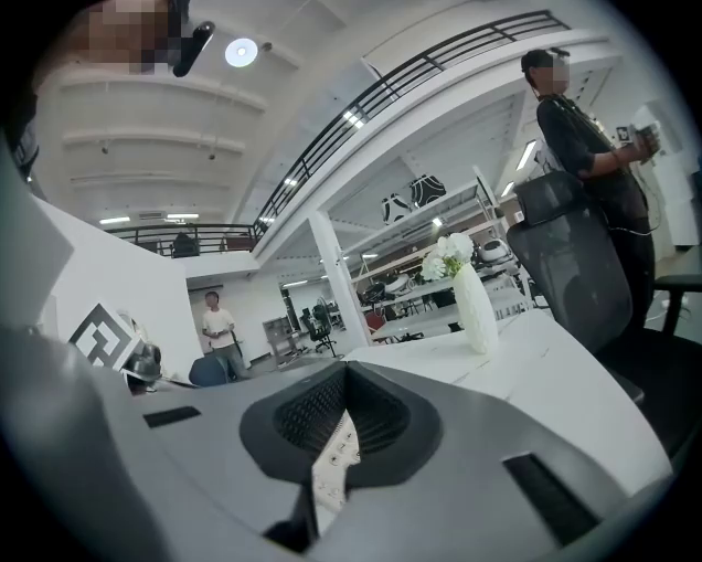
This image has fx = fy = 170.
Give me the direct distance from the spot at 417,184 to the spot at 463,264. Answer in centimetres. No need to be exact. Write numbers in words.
one hundred seventy-two centimetres

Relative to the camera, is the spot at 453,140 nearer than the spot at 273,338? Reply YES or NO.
YES

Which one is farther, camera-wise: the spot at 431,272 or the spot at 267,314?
the spot at 267,314

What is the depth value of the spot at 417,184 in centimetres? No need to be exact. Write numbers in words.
one hundred sixty centimetres

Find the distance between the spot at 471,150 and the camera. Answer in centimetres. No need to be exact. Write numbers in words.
one hundred ninety-five centimetres

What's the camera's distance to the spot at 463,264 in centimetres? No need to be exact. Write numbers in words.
thirty-one centimetres

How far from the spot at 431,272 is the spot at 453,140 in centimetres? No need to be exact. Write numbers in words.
two hundred seventy-six centimetres

